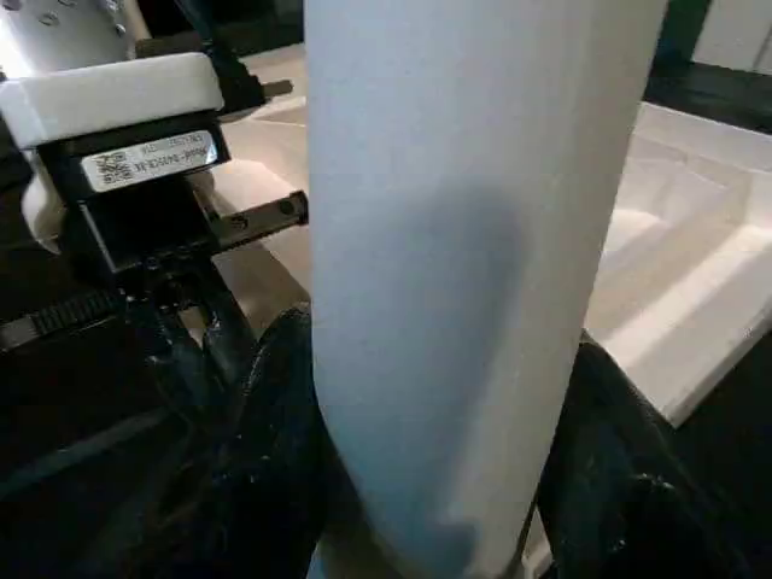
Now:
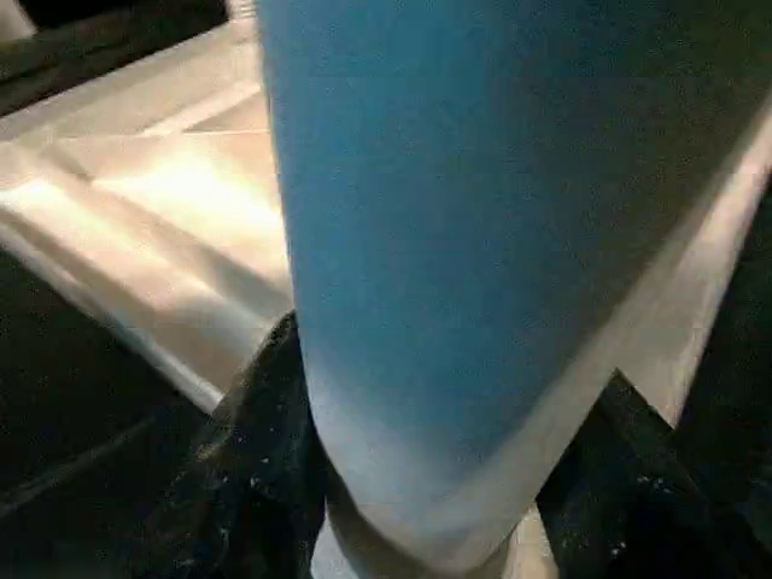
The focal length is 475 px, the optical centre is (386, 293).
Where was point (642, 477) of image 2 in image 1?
on the gripper
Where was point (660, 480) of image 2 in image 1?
on the gripper
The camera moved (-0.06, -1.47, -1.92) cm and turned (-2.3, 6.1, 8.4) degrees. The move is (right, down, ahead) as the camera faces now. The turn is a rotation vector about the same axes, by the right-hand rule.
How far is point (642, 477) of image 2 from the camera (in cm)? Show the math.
In image 1: it moves with the camera, so can't triangulate
Depth: about 6.3 cm
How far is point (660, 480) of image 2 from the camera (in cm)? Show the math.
In image 1: it moves with the camera, so can't triangulate
Depth: about 6.1 cm
